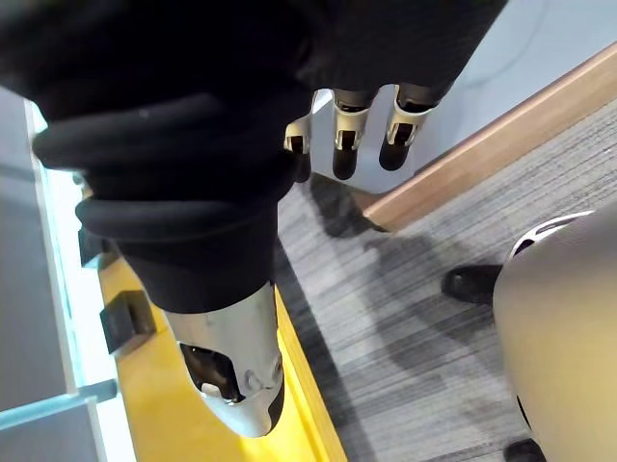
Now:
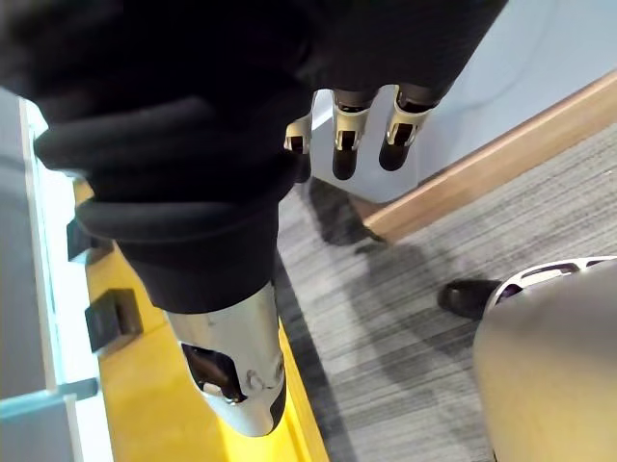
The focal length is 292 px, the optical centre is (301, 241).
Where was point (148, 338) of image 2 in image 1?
[162, 337]
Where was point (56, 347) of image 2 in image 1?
[74, 351]
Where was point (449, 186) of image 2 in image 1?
[448, 172]
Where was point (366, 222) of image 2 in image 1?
[366, 213]
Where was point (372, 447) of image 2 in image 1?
[384, 433]
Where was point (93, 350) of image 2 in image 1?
[110, 352]
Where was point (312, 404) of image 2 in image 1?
[324, 395]
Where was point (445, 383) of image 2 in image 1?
[453, 368]
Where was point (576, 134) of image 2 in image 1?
[572, 114]
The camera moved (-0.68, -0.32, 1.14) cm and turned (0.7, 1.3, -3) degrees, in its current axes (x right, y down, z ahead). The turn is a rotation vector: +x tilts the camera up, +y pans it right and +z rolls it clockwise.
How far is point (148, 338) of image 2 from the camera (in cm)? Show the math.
Match in image 1: (162, 337)
Lens distortion: small
Without the rotation = (162, 337) rotated by (-0.7, -1.3, 3) degrees = (148, 334)
Disparity in y = 334 − 338 = -4 px, too small to triangulate
Depth ≈ 61.3 cm
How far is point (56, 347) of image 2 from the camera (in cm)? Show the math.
Match in image 1: (74, 351)
Lens distortion: small
Without the rotation = (74, 351) rotated by (-0.7, -1.3, 3) degrees = (56, 345)
Disparity in y = 345 − 347 = -2 px, too small to triangulate
Depth ≈ 88.8 cm
